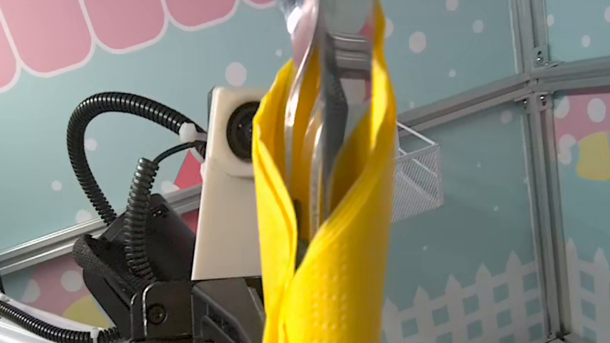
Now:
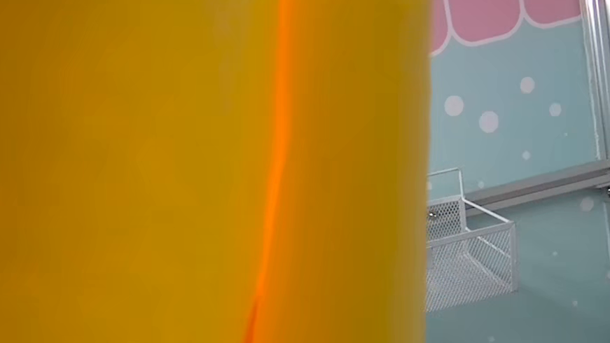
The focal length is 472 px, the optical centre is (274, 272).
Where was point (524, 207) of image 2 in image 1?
[451, 124]
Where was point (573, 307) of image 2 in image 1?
[495, 212]
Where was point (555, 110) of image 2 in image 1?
[478, 27]
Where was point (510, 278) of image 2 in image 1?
[437, 195]
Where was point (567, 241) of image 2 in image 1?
[489, 152]
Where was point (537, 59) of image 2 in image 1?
out of view
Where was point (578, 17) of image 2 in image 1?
out of view
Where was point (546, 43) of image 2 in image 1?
out of view
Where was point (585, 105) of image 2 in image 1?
[505, 20]
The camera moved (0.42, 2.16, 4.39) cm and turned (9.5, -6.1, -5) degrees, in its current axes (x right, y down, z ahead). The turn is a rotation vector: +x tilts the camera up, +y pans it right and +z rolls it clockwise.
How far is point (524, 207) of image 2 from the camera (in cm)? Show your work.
Same point in image 1: (451, 124)
Lens distortion: small, but non-square pixels can throw off triangulation
Depth by eye: about 70.2 cm
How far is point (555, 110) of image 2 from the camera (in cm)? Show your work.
Same point in image 1: (478, 27)
Lens distortion: small, but non-square pixels can throw off triangulation
Depth by eye: about 68.9 cm
